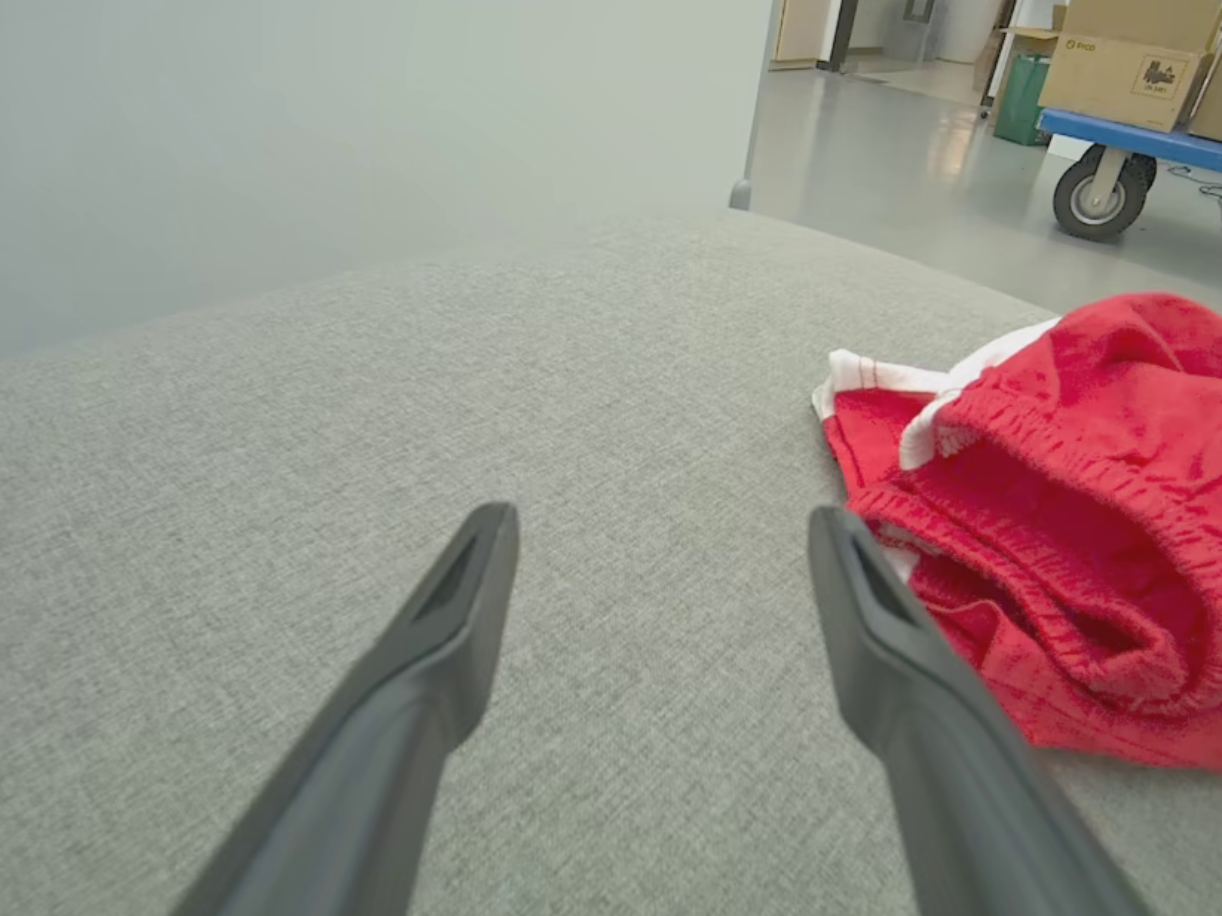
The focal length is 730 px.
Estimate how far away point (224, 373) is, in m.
0.26
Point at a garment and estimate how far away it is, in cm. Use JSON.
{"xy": [1148, 541], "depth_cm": 18.7}
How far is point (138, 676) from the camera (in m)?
0.15
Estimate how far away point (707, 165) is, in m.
1.01
